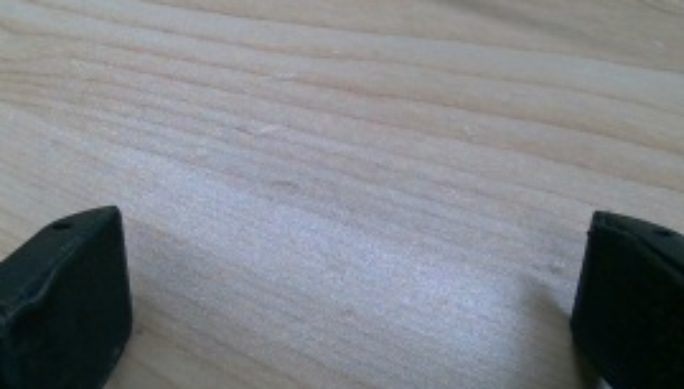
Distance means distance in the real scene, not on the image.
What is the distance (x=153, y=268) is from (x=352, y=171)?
1.77 inches

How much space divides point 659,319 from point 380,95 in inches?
2.90

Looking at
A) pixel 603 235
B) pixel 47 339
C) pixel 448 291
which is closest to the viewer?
pixel 47 339

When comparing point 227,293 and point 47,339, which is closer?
point 47,339

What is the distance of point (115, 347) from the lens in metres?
0.092

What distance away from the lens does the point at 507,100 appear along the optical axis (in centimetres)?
12.9

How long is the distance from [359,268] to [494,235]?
28mm

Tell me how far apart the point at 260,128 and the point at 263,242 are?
0.027 metres

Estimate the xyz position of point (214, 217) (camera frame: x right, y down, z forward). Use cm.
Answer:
(-2.6, 0.5, 11.0)

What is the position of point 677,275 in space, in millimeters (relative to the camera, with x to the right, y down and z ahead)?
(43, 11, 73)

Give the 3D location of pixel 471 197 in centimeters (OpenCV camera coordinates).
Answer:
(2.7, 0.1, 11.6)

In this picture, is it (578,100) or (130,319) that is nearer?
(130,319)

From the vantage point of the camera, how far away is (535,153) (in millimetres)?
123

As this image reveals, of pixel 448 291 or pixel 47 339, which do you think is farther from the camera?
pixel 448 291

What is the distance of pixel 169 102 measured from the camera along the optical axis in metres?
0.123

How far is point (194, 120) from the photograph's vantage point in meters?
0.121

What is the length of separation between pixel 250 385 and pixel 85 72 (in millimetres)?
82

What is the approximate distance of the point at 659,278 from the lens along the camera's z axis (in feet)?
0.247

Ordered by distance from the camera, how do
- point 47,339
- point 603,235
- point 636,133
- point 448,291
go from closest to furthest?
point 47,339, point 603,235, point 448,291, point 636,133

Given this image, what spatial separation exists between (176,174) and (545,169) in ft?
0.256

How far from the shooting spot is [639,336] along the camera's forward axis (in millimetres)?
78

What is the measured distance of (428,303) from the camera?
0.344ft

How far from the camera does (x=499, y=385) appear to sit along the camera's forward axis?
9.8 cm
